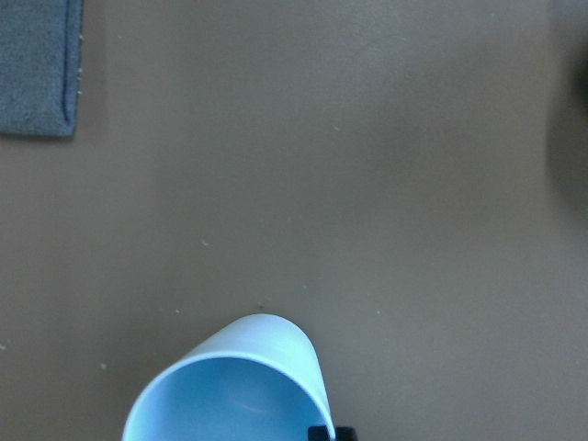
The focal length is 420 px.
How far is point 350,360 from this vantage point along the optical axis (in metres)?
0.226

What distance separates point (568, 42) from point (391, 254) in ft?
0.452

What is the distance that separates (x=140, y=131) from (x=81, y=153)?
3.5 centimetres

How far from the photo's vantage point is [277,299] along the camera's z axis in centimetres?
22.7

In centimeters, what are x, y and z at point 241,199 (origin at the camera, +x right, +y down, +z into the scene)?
(-2.9, -1.0, 22.5)

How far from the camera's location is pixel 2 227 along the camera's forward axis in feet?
0.764

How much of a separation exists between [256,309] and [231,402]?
4.8cm

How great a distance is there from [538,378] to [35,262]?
277 mm

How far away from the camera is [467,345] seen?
223 millimetres

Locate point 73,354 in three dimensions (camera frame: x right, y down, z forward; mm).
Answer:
(-123, 75, 235)

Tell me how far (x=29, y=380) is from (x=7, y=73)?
167 millimetres

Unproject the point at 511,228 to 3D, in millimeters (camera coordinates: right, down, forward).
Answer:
(111, 5, 218)

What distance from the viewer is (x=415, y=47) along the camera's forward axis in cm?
21.6

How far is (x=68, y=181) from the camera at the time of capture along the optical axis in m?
0.230

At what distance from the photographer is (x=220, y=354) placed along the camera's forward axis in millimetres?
164

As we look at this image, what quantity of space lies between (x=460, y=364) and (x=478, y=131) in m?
0.121

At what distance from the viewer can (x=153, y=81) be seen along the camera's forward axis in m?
0.224

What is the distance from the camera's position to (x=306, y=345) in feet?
0.686
